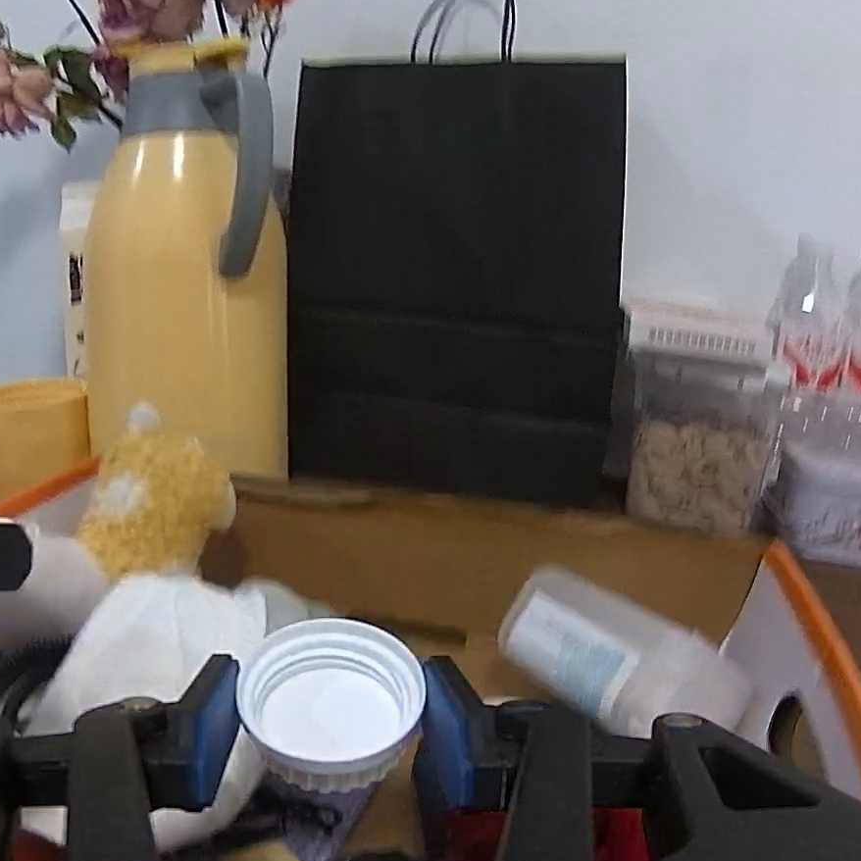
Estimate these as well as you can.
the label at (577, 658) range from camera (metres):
0.238
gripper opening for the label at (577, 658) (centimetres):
2.7
